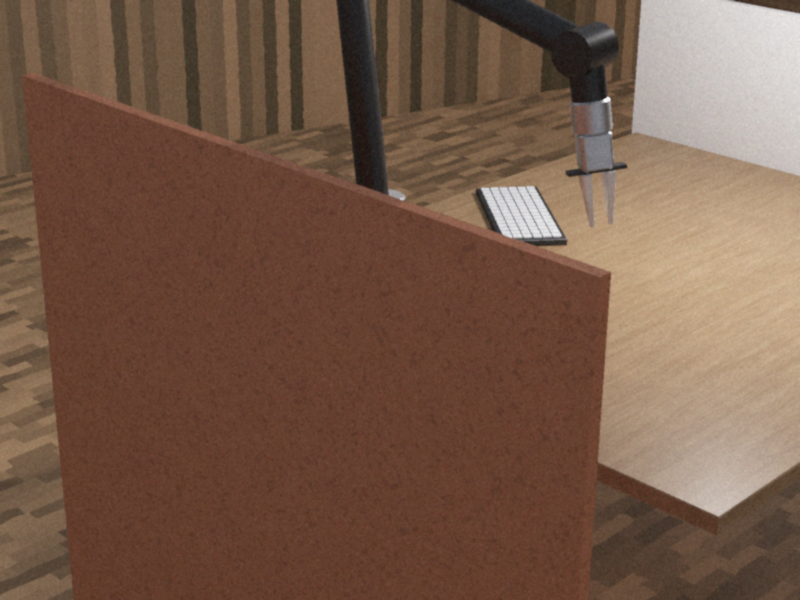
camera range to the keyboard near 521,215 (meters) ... 2.94
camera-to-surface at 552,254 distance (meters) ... 1.62
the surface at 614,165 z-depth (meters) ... 2.10
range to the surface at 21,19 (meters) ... 4.99
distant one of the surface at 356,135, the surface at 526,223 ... surface at 526,223
